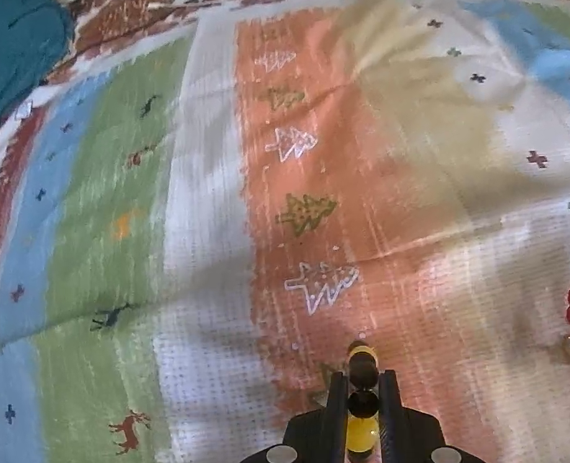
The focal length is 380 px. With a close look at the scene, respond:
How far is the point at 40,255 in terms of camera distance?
30.3 cm

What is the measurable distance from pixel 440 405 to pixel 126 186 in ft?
0.98

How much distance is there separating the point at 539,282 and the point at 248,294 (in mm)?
185

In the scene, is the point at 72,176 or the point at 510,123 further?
the point at 72,176

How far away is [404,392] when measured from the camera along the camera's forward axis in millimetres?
187

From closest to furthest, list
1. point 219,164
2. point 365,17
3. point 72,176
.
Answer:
point 219,164 → point 72,176 → point 365,17

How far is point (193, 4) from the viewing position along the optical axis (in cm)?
54.3

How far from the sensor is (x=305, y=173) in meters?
0.29

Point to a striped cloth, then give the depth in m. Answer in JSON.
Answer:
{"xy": [207, 231], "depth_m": 0.273}

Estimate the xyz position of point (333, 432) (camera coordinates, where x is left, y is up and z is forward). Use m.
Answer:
(-0.011, -0.048, 0.083)

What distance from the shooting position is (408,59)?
13.94 inches

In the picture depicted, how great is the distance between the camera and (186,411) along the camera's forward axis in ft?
0.65

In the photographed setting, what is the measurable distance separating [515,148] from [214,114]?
26.7cm

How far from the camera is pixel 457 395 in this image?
0.589 ft

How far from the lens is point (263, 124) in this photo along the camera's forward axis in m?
0.33

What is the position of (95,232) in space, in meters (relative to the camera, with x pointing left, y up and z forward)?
(0.161, 0.005, 0.295)

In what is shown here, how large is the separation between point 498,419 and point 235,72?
1.279ft

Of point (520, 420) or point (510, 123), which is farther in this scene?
point (510, 123)
